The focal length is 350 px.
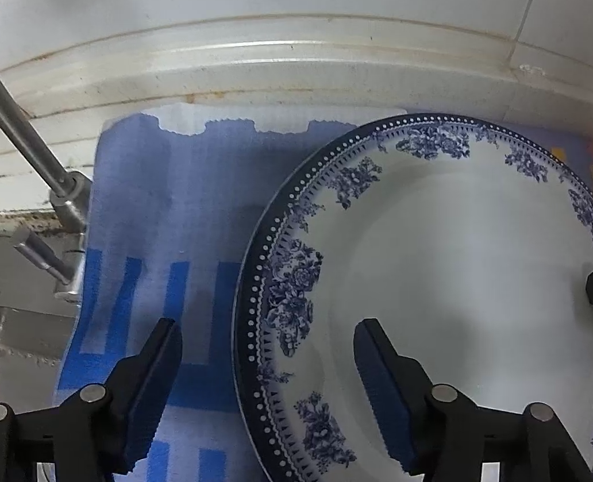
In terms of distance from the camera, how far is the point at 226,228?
0.155 metres

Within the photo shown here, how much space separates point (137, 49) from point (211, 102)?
5.1 cm

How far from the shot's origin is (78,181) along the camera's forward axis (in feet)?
0.390

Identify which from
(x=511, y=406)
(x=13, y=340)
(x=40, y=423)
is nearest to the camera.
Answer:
(x=40, y=423)

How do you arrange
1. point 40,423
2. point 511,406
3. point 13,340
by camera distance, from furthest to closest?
point 13,340, point 511,406, point 40,423

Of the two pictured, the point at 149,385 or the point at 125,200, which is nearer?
the point at 149,385

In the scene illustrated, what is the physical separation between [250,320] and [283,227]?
0.040 meters

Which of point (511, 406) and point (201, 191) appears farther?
point (201, 191)

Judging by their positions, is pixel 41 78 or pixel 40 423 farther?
pixel 41 78

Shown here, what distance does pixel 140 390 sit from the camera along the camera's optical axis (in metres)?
0.075

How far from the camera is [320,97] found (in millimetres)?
174

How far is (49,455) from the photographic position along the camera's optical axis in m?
0.056

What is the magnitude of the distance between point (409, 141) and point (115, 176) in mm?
140

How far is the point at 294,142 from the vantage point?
0.167 meters

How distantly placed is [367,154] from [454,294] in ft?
0.248

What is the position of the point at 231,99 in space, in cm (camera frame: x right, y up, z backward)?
(-3.3, 7.4, -17.3)

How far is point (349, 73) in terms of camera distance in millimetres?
164

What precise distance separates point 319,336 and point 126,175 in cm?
10.5

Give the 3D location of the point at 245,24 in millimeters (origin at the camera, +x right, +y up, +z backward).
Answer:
(-23, 108, -150)

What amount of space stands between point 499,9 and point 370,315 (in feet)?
0.553

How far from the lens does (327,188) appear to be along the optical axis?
0.501 ft

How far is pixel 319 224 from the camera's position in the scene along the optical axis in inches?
5.72

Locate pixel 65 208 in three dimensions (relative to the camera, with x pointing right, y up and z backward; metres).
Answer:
(-0.089, 0.012, -0.115)
